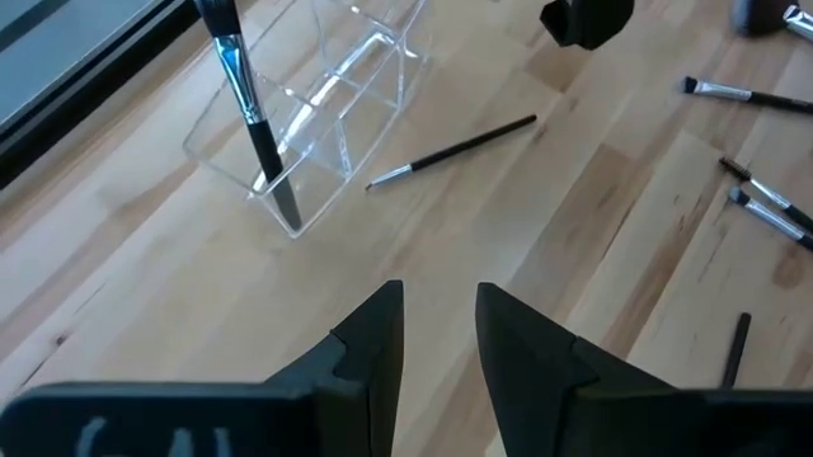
Between the small brush at pixel 738,196 and the silver ferrule at pixel 230,45, which sits closer to the tool tip?
The silver ferrule, it's closer.
